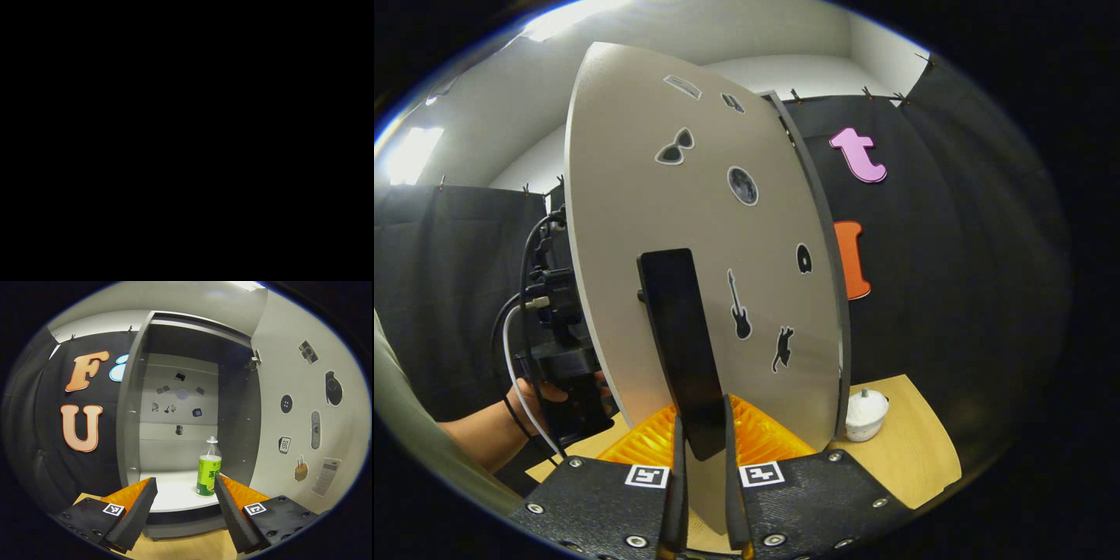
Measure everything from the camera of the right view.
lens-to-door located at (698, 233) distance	6 inches
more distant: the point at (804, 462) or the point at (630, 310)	The point at (630, 310)
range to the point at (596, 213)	4 inches
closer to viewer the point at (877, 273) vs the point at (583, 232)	The point at (583, 232)
